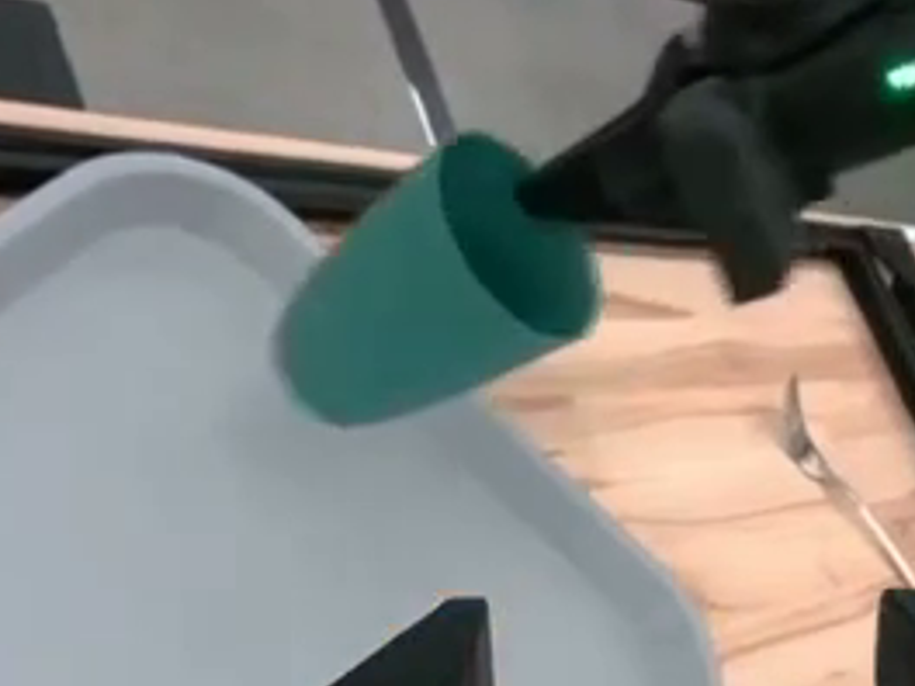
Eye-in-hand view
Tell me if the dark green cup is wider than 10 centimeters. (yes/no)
no
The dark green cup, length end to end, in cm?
11.2 centimeters
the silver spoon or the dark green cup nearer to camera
the dark green cup
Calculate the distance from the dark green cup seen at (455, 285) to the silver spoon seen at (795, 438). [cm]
37.2 centimeters
